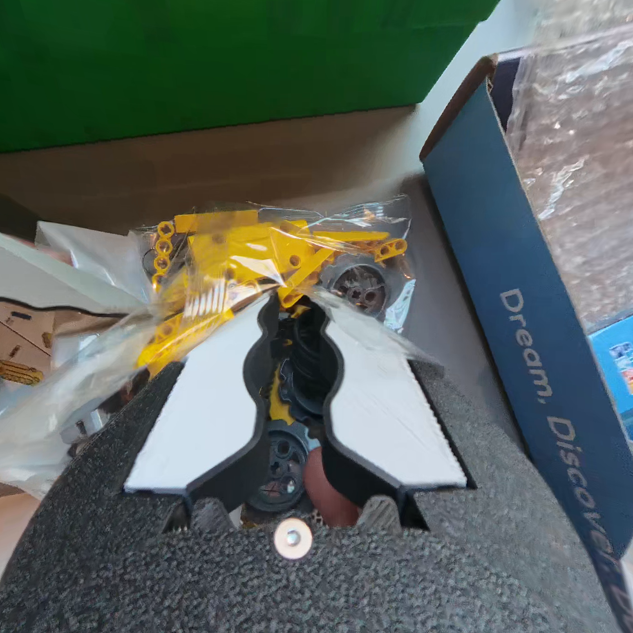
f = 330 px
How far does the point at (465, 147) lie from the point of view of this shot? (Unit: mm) 152 millimetres or so.
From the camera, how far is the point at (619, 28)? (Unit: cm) 12.9 centimetres or so.
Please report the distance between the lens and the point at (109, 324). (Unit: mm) 132 millimetres.
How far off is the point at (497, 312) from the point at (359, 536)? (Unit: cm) That's roughly 14.0 centimetres.
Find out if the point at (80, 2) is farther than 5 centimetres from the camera Yes.
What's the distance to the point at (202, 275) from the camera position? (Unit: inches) Around 5.2 inches.
